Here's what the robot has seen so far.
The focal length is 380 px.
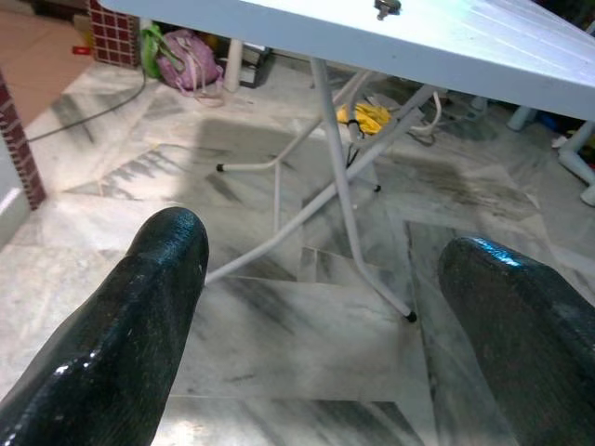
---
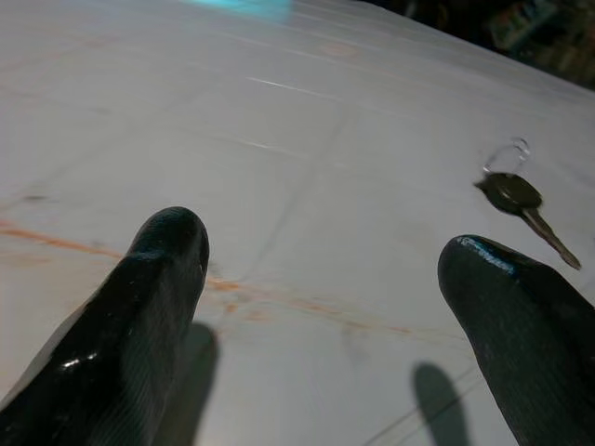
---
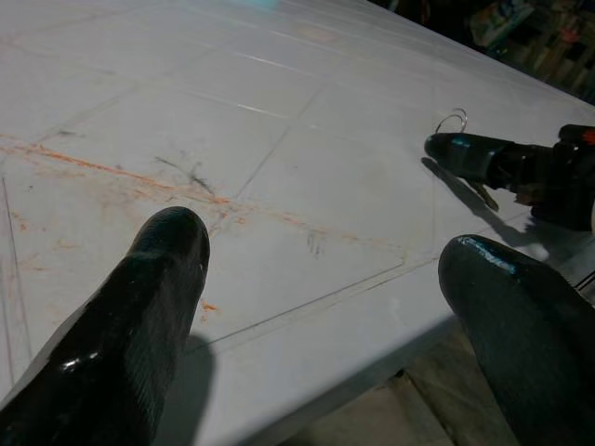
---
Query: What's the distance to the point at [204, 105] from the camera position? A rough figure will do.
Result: 27 cm
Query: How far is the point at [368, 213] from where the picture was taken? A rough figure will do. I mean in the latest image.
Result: 22 cm
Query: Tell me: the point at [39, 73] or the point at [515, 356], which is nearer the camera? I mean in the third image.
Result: the point at [515, 356]
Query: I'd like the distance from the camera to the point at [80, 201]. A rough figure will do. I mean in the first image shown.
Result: 105 cm
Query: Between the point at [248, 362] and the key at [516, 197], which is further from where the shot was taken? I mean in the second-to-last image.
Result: the key at [516, 197]
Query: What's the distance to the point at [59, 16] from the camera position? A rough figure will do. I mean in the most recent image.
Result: 33 cm
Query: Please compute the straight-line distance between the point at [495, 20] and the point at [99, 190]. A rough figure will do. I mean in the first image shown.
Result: 105 cm
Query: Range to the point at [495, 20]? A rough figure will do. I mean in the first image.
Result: 56 cm
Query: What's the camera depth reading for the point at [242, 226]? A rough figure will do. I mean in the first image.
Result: 112 cm
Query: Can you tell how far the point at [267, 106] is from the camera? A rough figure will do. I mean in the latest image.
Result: 29 cm
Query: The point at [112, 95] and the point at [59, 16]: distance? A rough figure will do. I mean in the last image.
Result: 15 cm
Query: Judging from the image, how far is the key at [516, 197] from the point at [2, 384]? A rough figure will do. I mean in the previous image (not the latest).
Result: 26 cm
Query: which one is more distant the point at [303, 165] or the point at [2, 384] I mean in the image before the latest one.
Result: the point at [303, 165]
